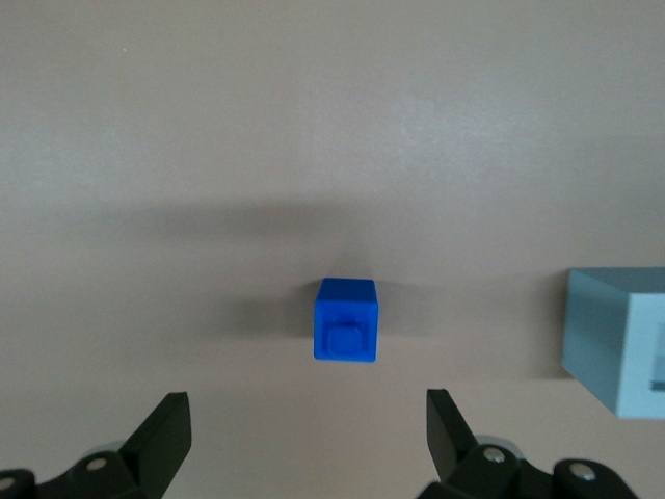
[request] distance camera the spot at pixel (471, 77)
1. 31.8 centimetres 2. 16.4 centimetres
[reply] 1
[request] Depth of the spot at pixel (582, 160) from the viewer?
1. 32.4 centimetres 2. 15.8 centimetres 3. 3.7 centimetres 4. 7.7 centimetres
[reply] 1
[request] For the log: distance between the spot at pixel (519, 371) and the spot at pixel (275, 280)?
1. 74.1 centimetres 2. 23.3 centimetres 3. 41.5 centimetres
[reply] 2
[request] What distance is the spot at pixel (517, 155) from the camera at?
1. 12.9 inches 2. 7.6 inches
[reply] 1
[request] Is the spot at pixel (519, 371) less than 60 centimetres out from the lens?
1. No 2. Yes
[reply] 2
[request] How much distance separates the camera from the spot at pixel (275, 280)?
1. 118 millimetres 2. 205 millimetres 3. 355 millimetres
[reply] 3
